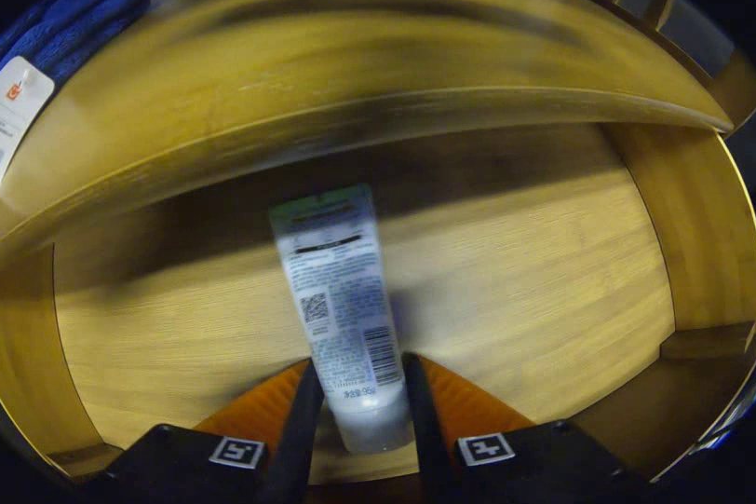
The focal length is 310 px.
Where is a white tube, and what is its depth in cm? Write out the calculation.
Pixel: (326, 231)
Edges: (305, 332), (390, 313)
Size in pixels = √((390 - 305)² + (332 - 313)²) = 87 px
Actual size ≈ 3.5 cm
Depth = focal length · actual size / size in pixels = 310 · 3.5 / 87 = 12.5 cm
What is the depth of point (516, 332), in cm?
13.9
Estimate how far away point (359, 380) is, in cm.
11.2
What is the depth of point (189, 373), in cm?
13.2
